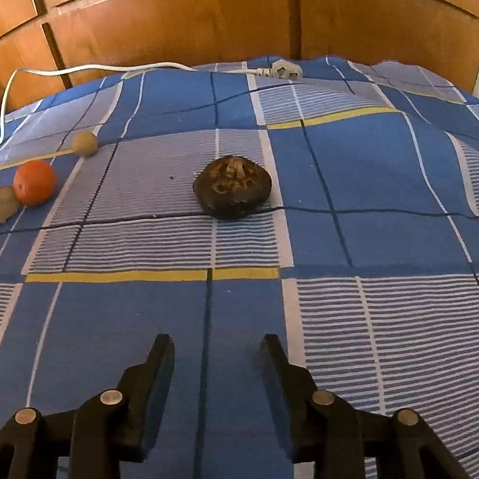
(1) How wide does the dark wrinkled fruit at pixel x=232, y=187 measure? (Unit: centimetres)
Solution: 4.7 cm
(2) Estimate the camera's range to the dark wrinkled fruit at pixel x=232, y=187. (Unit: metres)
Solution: 0.165 m
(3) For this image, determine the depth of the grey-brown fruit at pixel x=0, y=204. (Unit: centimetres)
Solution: 19.7 cm
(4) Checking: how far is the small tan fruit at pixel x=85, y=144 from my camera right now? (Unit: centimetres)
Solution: 23.8 cm
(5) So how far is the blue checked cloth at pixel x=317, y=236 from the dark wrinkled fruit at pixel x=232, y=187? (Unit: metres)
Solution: 0.057 m
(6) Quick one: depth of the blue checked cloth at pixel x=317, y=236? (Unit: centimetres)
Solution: 16.4 cm
